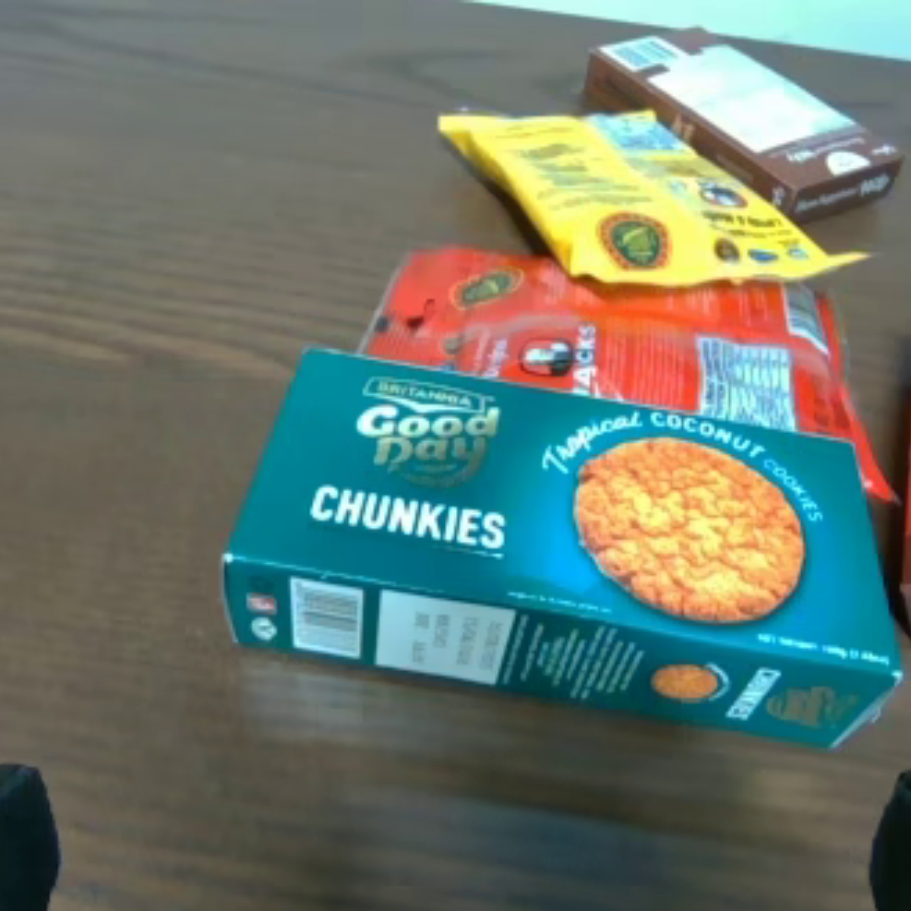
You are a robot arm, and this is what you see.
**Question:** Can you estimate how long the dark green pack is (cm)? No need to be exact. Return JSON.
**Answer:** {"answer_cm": 16}

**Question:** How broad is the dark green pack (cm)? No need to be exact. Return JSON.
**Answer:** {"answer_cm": 8}

